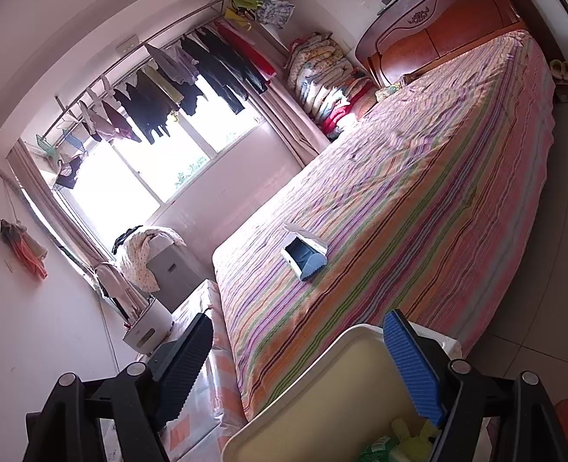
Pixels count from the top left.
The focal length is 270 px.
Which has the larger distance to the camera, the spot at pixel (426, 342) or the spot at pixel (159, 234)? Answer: the spot at pixel (159, 234)
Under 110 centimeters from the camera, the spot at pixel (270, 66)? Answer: no
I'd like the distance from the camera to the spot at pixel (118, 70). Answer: around 188 centimeters
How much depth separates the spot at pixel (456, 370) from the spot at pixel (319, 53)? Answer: around 215 centimeters
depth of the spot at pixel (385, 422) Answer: around 24 centimeters
